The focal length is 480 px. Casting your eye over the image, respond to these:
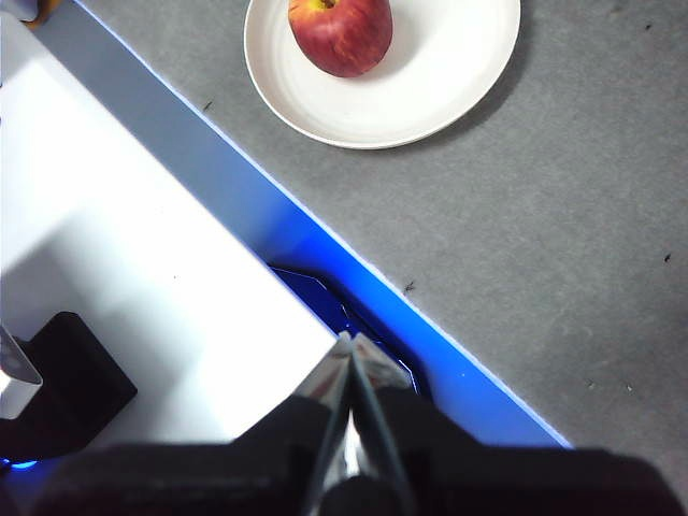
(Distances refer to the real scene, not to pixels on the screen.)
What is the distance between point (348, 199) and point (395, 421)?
0.912 ft

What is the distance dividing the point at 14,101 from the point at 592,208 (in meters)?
0.478

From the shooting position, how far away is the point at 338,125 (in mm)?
360

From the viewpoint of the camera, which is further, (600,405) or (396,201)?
(396,201)

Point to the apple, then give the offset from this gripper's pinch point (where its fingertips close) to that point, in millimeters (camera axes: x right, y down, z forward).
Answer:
(340, 34), offset (-8, -171, 185)

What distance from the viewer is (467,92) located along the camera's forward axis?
34.3 cm

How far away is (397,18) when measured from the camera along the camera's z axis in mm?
378

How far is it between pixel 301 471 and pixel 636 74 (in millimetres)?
370

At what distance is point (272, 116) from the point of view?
38.0 centimetres

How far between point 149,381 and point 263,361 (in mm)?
86

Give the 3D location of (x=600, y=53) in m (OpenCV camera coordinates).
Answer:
(0.174, -0.143, 0.342)

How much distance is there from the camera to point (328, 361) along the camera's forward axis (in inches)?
4.44

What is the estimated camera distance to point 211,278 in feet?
1.175

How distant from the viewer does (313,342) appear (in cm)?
33.8

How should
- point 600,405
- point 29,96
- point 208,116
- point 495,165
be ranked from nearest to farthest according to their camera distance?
point 600,405 → point 495,165 → point 208,116 → point 29,96

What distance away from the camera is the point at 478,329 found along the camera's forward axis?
31.9 centimetres

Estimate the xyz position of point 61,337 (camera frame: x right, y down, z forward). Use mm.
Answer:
(-205, 57, 344)

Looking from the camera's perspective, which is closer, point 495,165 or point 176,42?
point 495,165
